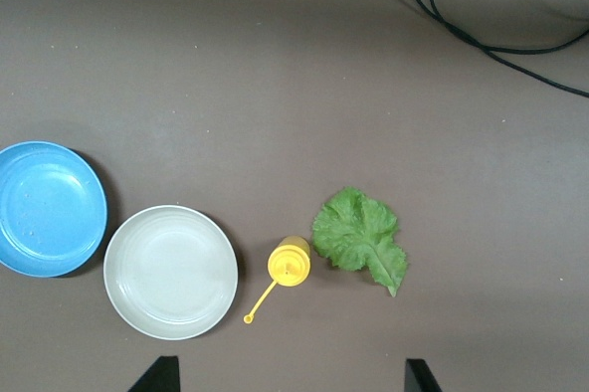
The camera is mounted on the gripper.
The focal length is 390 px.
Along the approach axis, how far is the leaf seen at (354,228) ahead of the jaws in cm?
40.0
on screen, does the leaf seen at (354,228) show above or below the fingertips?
above
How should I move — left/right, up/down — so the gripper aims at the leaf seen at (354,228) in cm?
right by 6.4, then up by 1.2
